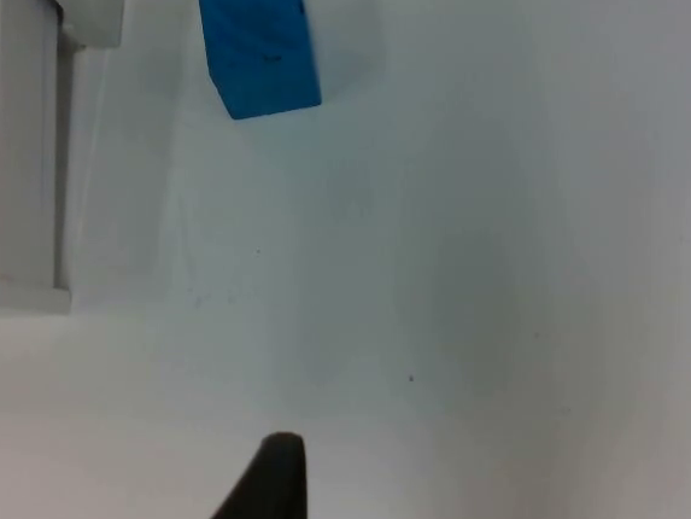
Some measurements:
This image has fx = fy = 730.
**Question:** how about point 338,69, is it farther than 100 centimeters from the camera
Yes or no?
**Answer:** No.

**Question:** how about the blue block at 259,42, is it farther than 81 centimeters from the camera
Yes or no?
**Answer:** No.

**Question:** how about point 472,168, is it farther than 70 centimeters from the camera
Yes or no?
**Answer:** No.

